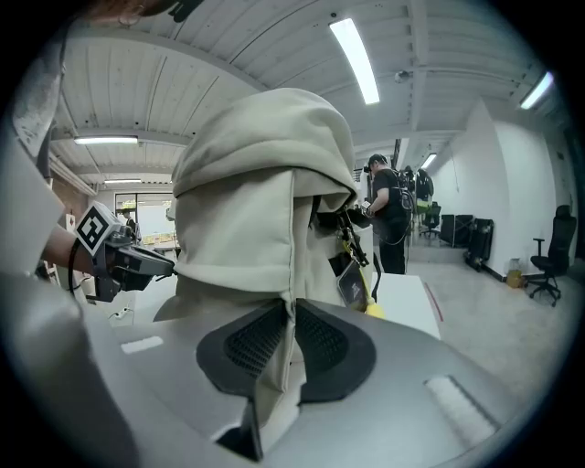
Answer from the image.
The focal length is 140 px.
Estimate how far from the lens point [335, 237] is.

approx. 19.2 cm

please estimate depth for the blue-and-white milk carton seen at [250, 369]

I can't see the blue-and-white milk carton here.

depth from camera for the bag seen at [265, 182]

approx. 11.0 cm

